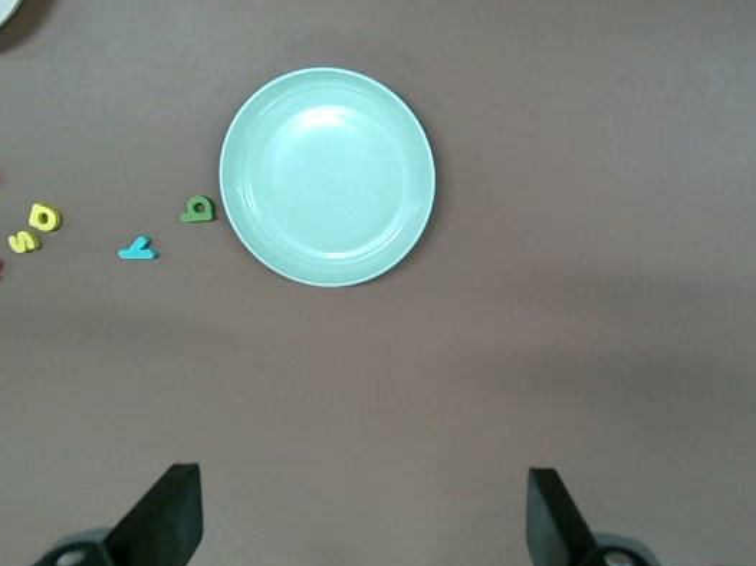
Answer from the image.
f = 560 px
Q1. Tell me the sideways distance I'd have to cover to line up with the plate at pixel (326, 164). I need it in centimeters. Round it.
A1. left 6 cm

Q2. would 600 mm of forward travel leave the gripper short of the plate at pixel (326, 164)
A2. no

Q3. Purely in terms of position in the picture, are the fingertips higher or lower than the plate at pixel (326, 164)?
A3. lower

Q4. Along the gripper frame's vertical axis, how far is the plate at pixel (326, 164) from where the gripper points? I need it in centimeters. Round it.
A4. up 12 cm

